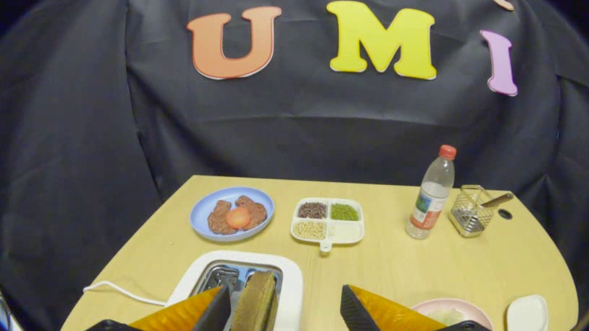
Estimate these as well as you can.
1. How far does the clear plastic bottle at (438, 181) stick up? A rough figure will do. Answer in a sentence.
Its top is 23 centimetres up.
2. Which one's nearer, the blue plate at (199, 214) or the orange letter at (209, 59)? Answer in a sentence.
The blue plate is in front.
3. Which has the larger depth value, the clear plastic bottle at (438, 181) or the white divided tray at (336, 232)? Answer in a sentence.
That would be the white divided tray.
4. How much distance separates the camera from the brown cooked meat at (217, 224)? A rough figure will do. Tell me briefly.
Roughly 49 centimetres.
